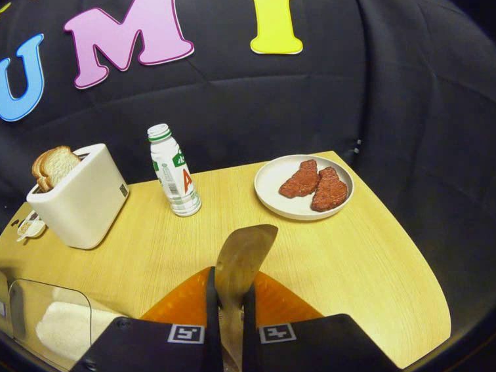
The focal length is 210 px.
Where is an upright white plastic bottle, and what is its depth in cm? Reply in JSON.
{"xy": [173, 171], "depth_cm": 35.9}
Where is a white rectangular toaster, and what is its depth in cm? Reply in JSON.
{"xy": [79, 197], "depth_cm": 33.0}
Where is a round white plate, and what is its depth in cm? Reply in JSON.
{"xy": [274, 184], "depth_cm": 44.1}
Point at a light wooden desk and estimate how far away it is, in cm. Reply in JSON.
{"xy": [372, 263], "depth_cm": 23.5}
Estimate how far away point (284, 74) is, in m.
0.531
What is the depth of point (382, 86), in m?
0.517
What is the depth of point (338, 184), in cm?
36.5
